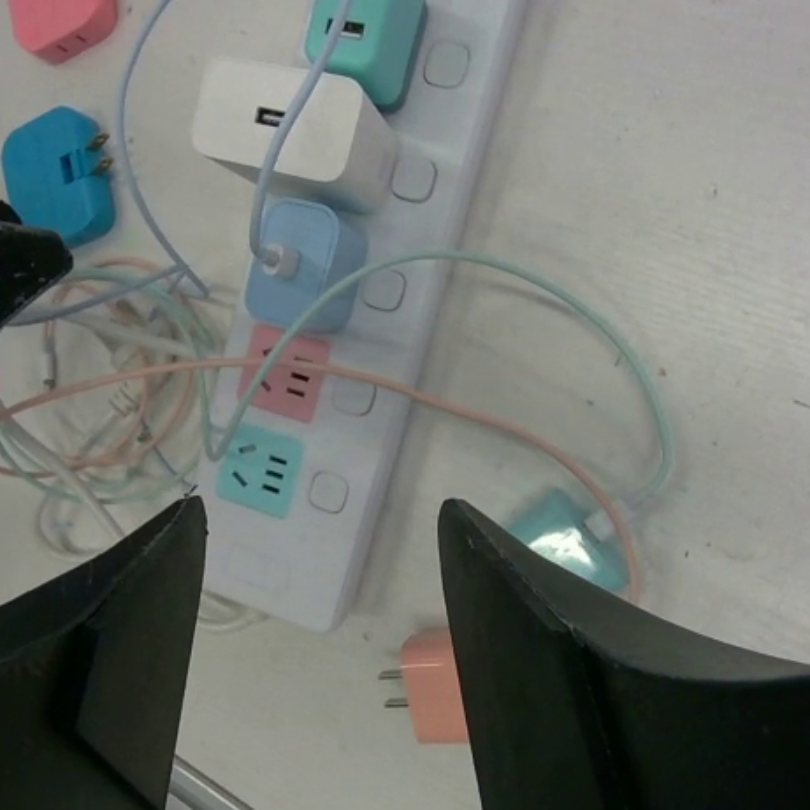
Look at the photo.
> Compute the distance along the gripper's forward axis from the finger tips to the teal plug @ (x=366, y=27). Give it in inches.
Around 6.0 in to go.
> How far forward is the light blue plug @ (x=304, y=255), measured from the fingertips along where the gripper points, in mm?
That'd be 110 mm.
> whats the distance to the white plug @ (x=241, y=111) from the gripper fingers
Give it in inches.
Around 5.5 in, I'd say.
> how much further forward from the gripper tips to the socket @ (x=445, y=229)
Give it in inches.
It's 5.7 in.
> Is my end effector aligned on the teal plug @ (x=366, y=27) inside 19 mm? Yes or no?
No
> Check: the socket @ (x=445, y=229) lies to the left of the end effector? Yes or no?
No
